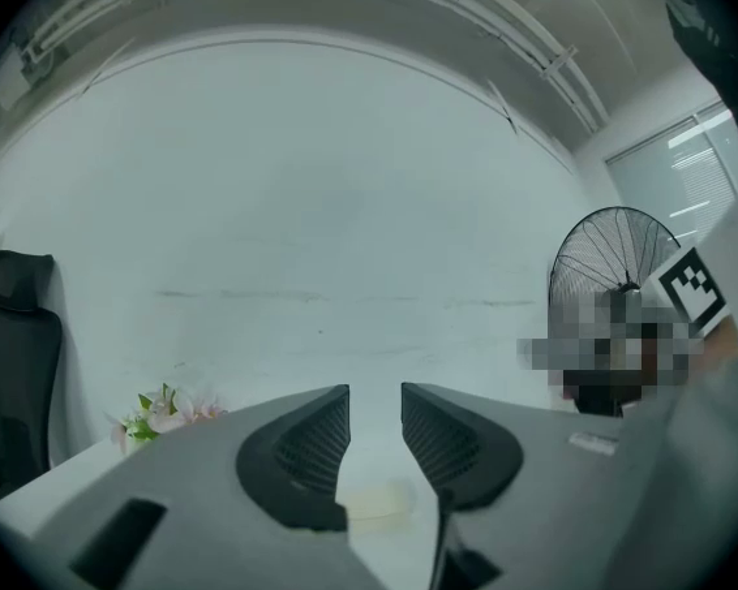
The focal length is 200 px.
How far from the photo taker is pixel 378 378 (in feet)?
1.227

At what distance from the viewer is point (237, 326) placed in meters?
0.311

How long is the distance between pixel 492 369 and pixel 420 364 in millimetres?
235

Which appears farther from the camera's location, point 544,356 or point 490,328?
point 544,356

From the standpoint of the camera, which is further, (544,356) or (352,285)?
(544,356)

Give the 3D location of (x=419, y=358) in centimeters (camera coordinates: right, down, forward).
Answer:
(10.8, 13.7, 40.5)

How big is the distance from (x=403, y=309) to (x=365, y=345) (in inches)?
4.33

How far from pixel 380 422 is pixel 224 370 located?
314 millimetres

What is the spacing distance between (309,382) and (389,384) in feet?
0.515

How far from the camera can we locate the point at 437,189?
1.603 ft

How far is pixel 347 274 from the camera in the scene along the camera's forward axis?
1.258 feet

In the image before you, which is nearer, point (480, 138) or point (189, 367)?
point (189, 367)

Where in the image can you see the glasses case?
(376, 498)

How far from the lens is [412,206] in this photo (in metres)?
0.454

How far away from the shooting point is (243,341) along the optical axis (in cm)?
31.0

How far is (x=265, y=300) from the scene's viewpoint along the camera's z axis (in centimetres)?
33.2

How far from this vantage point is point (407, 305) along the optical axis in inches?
16.24

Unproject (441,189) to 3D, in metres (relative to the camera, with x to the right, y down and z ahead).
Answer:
(0.203, -0.296, 0.494)
